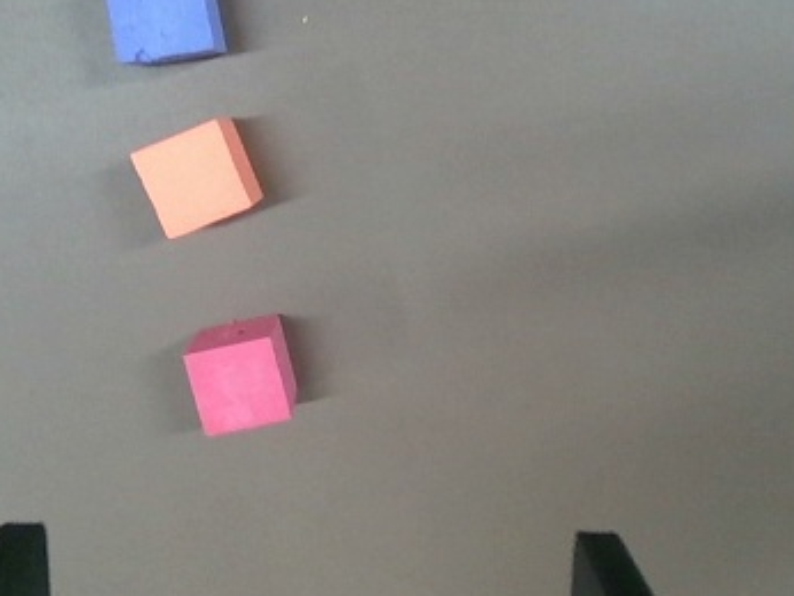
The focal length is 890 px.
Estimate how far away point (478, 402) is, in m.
0.655
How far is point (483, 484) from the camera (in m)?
0.666
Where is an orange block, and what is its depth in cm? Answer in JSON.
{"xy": [196, 179], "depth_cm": 55.9}
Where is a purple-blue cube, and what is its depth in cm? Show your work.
Position in the image: (164, 8)
Endpoints: (109, 19), (218, 1)
Apparent size = √((218 - 109)² + (19 - 1)²) = 110 px
Physical size ≈ 6.8 cm
Distance from the camera = focal length × physical size / apparent size = 890 × 6.8 / 110 = 55.0 cm
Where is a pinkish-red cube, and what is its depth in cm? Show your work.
Position in the image: (239, 379)
Endpoints: (229, 325), (254, 430)
Apparent size = √((254 - 229)² + (430 - 325)²) = 108 px
Physical size ≈ 7.3 cm
Distance from the camera = focal length × physical size / apparent size = 890 × 7.3 / 108 = 60.2 cm
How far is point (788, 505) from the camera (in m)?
0.673
